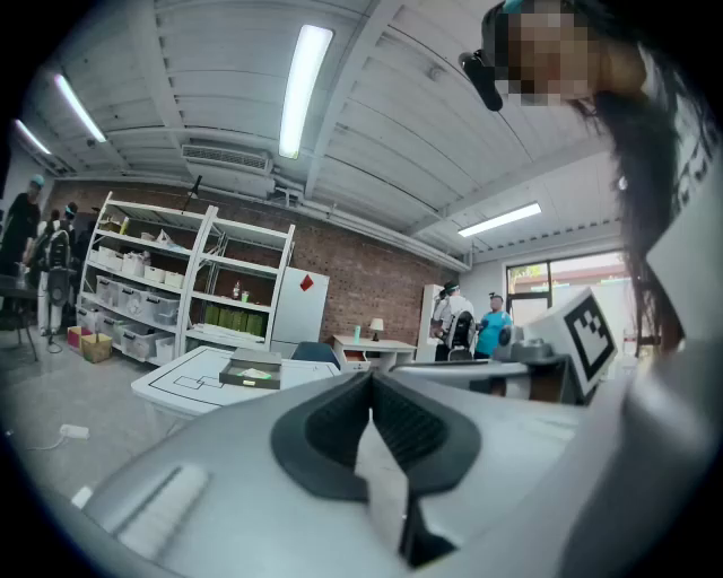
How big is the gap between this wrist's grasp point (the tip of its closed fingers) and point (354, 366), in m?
2.022

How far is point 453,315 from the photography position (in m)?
1.741

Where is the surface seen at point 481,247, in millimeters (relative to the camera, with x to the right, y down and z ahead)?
(2604, -912, 3296)

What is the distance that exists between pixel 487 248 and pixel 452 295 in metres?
2.386

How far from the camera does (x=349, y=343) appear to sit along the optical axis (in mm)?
2159

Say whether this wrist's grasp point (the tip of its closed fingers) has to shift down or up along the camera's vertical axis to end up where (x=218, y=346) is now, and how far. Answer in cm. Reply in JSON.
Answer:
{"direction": "down", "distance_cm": 71.8}

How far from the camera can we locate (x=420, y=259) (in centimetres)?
347.6

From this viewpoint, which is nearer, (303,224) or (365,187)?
(365,187)

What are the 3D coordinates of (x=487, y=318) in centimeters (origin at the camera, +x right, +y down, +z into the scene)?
(189.8, 46.7, 228.0)

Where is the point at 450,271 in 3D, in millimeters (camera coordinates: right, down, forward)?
(2082, -420, 3872)

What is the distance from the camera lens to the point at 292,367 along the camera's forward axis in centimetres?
83.1

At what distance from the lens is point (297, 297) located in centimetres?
184.5

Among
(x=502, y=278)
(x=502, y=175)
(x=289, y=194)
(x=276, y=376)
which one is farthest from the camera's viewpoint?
(x=502, y=278)

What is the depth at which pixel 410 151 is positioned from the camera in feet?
5.023

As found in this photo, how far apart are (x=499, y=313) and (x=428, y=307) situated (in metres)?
1.291

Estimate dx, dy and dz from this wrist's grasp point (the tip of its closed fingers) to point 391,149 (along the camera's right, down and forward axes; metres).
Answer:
(0.287, -1.577, 1.436)

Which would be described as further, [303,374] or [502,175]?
[502,175]

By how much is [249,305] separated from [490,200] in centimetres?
310.3

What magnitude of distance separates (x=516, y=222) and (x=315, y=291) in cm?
334.6

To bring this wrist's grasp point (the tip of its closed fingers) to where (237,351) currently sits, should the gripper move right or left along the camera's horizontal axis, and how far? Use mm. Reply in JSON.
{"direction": "left", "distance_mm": 640}

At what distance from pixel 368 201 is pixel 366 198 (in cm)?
8.0

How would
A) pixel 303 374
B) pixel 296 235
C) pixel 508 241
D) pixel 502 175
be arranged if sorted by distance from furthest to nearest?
pixel 508 241 > pixel 296 235 > pixel 502 175 > pixel 303 374

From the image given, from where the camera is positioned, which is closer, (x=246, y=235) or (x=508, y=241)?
(x=246, y=235)

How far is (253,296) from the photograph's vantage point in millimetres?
2150

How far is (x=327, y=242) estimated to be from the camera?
2.655 m

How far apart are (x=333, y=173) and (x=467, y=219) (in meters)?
2.216

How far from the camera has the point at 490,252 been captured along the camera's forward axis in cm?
327.1
